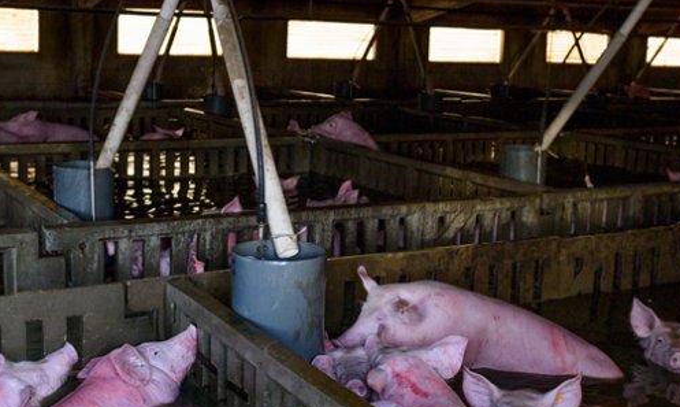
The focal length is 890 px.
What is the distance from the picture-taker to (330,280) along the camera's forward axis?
4.40m

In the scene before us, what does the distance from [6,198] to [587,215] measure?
3.74 meters

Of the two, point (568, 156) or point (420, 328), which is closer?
point (420, 328)

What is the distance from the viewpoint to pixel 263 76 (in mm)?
17369

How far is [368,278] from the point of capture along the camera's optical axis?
13.8 feet

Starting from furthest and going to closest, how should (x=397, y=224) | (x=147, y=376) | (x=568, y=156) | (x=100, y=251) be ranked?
(x=568, y=156), (x=397, y=224), (x=100, y=251), (x=147, y=376)

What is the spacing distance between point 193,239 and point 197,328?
942mm

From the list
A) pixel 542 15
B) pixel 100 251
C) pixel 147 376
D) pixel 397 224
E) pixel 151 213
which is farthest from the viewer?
pixel 542 15

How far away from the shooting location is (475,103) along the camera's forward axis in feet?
49.0

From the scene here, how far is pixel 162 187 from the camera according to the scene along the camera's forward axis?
328 inches

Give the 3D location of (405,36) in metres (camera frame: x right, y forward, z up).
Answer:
(1.40, 18.93, 3.57)

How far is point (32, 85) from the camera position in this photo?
15198mm

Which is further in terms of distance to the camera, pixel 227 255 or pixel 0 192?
pixel 0 192

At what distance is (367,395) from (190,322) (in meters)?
0.82

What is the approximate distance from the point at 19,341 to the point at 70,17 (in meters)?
12.8

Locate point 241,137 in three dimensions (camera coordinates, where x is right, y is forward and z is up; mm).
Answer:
(-1029, 9238, 687)

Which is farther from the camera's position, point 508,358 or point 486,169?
point 486,169

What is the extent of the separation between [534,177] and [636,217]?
1.12m

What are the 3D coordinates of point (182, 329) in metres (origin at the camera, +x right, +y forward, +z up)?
(-0.68, 3.86, -0.54)

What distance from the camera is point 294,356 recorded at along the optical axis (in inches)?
118

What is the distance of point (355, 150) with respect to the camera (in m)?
8.25

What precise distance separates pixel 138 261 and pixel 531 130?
272 inches

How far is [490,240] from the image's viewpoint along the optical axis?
5.47 m
